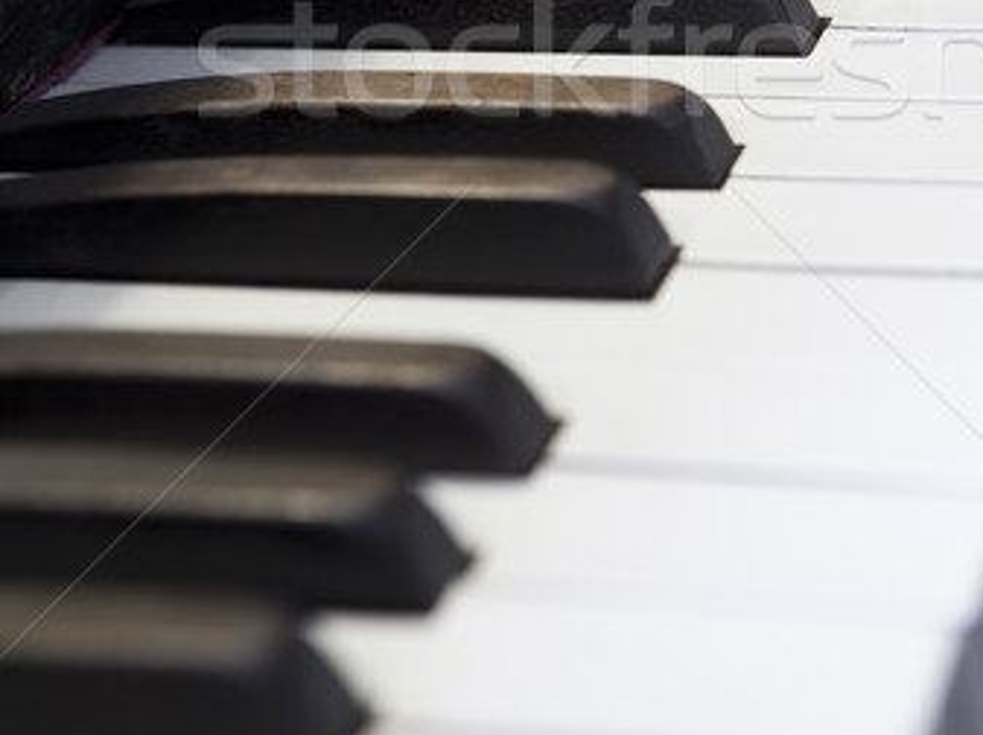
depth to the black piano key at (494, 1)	16.6 inches
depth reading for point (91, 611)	12.8 inches
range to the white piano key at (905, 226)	14.7 inches
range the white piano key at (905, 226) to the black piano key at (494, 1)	2.7 inches
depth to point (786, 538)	13.0 inches
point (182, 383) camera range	13.7 inches
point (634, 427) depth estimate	13.7 inches
